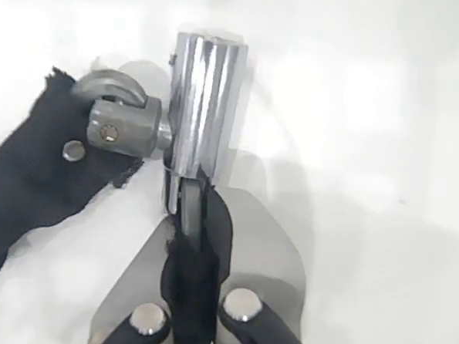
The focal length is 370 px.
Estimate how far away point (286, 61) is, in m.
0.099
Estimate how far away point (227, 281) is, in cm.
9.4
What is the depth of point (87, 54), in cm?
10.2
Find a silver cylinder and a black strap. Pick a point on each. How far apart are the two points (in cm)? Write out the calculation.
Silver cylinder: at (208, 65), depth: about 8.7 cm
Black strap: at (26, 187), depth: about 10.8 cm
Offset in the image plane: about 5.9 cm
Depth offset = 10.8 - 8.7 = 2.1 cm
Straight-line distance = sqrt(offset in the image plane^2 + depth offset^2) = sqrt(5.9^2 + 2.1^2) = 6.3 cm
